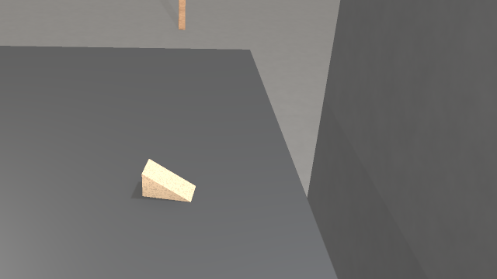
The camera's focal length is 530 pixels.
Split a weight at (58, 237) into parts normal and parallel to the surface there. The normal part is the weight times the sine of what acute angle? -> About 90°
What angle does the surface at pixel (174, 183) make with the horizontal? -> About 29°
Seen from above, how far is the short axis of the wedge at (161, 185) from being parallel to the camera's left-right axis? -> About 87°
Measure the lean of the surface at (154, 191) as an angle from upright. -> About 0°
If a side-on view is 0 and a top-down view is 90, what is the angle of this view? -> About 32°
